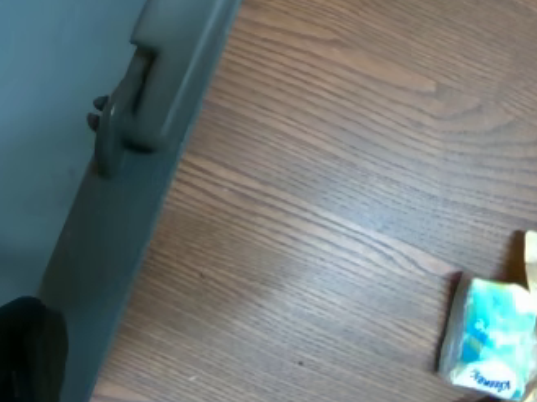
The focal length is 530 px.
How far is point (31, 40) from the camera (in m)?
0.35
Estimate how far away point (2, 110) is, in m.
0.34
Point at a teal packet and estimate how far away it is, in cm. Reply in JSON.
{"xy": [487, 363], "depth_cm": 34.9}
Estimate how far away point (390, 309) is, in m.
0.38
